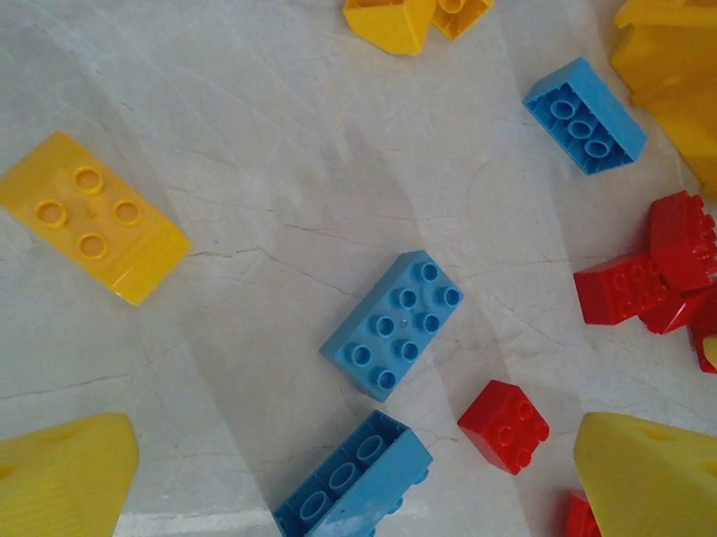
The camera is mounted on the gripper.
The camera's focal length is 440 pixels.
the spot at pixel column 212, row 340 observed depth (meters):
0.180
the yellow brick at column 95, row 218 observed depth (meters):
0.149
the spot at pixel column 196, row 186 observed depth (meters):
0.181
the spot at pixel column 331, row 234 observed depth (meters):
0.203
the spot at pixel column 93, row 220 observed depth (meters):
0.148
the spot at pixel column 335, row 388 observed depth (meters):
0.199
